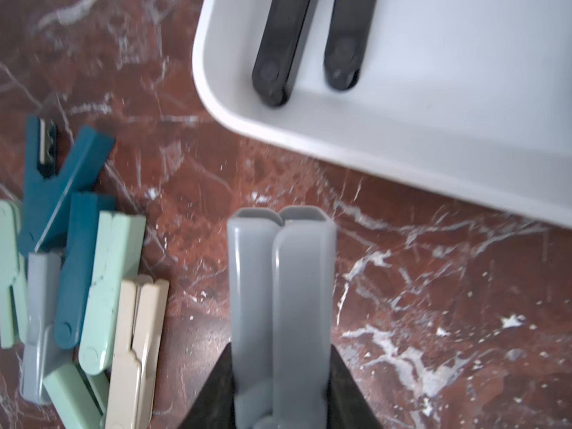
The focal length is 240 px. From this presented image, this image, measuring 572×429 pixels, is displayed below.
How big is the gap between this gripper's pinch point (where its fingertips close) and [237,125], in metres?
0.124

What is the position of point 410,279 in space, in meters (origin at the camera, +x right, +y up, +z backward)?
(0.103, -0.050, -0.204)

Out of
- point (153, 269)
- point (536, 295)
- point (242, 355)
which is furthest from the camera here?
point (153, 269)

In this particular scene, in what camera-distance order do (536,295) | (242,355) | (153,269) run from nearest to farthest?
1. (242,355)
2. (536,295)
3. (153,269)

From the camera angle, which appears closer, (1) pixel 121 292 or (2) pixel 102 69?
(1) pixel 121 292

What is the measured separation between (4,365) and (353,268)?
1.327ft

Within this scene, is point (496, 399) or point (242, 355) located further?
point (496, 399)

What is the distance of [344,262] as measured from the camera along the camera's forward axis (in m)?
0.212

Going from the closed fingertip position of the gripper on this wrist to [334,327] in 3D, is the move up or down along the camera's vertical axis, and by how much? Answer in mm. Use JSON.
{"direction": "down", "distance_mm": 41}

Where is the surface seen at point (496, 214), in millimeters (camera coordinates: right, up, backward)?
(166, 0, -197)

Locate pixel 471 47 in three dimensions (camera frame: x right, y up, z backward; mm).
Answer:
(149, 126, -201)

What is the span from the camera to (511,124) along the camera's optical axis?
0.195 meters

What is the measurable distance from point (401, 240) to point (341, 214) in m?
0.053

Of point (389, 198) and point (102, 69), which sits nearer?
point (389, 198)

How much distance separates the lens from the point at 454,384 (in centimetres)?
19.6

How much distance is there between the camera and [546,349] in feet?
0.619

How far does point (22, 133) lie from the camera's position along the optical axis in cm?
27.1

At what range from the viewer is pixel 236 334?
2.82 inches

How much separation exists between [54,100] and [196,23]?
18.5cm

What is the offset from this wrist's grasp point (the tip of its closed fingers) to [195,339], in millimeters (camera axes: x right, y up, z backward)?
(-85, -62, -135)

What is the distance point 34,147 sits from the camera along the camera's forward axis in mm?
243

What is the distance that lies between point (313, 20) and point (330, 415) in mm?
265

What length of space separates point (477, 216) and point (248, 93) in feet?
0.698

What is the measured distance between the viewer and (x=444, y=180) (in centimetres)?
13.6

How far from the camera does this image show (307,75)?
22.0 cm

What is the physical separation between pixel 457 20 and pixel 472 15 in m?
0.012

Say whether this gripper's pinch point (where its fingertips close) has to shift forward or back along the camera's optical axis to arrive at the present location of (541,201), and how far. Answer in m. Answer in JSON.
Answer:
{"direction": "forward", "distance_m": 0.034}
